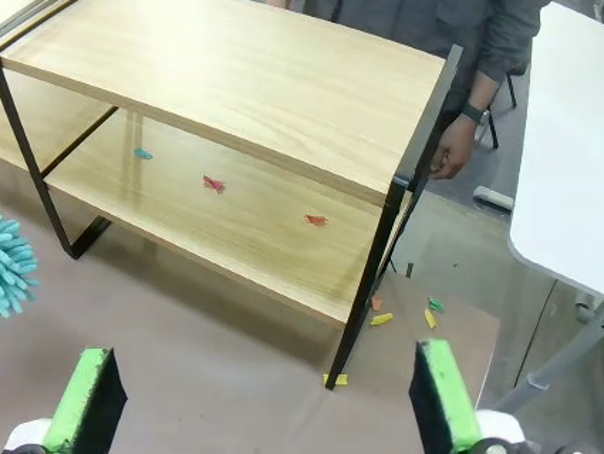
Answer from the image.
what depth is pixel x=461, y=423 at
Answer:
9.8 centimetres
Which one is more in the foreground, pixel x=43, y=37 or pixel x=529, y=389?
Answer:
pixel x=43, y=37
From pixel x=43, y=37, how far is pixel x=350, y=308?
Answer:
41.1 centimetres
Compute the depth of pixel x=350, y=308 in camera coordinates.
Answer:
50.0 centimetres
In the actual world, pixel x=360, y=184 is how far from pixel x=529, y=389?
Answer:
99.9 centimetres
